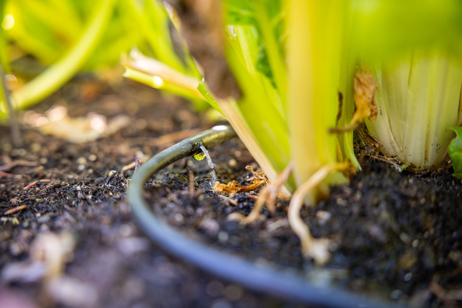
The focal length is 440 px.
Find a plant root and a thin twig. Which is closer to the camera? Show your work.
Plant root: at (299, 224), depth ≈ 13.6 cm
Thin twig: at (191, 183), depth ≈ 17.5 cm
Depths: 13.6 < 17.5
Closer to the camera: plant root
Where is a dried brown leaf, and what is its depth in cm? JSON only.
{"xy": [236, 187], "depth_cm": 18.3}
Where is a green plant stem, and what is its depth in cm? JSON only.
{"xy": [166, 84], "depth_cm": 24.6}
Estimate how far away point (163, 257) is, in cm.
13.4
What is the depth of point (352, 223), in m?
0.142
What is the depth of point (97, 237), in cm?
14.1
